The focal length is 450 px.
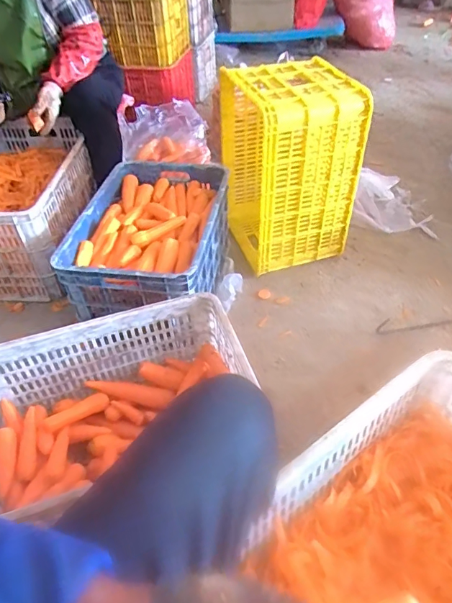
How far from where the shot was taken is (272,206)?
124.8 cm

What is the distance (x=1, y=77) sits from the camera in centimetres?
145.7

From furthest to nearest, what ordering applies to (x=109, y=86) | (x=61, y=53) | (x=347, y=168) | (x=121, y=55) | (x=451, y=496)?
(x=121, y=55), (x=109, y=86), (x=61, y=53), (x=347, y=168), (x=451, y=496)

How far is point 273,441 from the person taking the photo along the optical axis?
0.47m

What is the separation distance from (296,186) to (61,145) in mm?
880

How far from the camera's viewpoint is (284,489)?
2.082 ft

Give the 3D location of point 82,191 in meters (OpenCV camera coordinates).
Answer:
(-0.462, -0.355, 1.441)

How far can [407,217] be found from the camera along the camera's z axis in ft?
5.30

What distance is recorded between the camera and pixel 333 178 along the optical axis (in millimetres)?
1250

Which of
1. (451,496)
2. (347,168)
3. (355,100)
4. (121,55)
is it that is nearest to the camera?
(451,496)

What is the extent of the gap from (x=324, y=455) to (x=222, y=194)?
2.700 ft

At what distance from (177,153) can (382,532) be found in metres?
1.36

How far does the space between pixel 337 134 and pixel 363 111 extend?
87 millimetres

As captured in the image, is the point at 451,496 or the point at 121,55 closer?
the point at 451,496

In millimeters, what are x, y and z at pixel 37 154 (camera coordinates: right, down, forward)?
(-658, -513, 1560)

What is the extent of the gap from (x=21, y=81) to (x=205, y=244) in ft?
2.97

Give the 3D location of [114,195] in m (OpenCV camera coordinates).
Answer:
(-0.347, -0.332, 1.400)

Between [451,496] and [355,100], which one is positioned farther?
[355,100]

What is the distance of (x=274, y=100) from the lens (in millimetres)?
1085

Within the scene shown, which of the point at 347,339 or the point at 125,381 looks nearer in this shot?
the point at 125,381

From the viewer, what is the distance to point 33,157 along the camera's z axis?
1554 millimetres

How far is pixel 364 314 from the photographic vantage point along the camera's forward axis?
127.2 cm

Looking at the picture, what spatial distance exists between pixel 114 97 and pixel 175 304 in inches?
40.10
